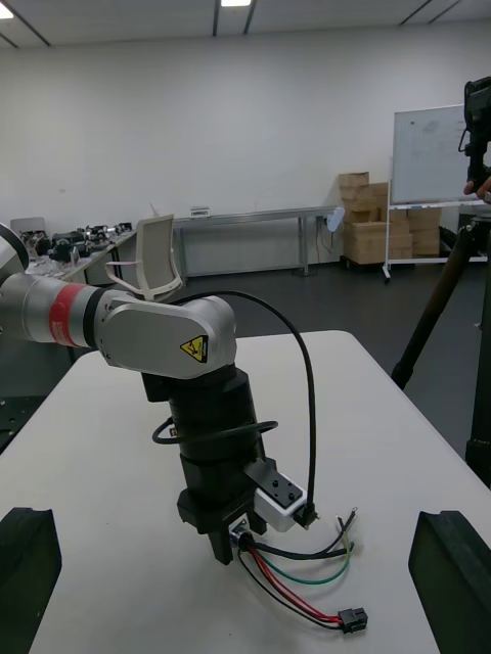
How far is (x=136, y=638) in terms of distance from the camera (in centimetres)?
36.8

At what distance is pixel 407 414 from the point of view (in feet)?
2.289

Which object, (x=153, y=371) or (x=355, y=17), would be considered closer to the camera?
(x=153, y=371)

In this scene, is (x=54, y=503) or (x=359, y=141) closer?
(x=54, y=503)

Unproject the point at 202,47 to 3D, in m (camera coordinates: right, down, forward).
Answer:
(-0.398, -2.955, 4.182)

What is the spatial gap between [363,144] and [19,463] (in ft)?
15.815

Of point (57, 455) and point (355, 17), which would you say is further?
point (355, 17)

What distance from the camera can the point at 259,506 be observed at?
373mm

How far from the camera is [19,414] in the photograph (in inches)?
76.86

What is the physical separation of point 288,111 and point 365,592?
4784 mm

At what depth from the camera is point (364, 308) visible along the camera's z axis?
3598 millimetres

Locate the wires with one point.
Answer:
(315, 582)

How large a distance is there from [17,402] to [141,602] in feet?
6.493

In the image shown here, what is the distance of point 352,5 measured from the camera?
3837mm

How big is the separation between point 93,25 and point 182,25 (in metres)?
0.859

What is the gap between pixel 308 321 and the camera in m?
3.390

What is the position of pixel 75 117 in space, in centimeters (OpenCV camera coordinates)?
(-178.7, -229.6, 432.3)

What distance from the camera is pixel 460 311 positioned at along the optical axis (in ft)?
11.530
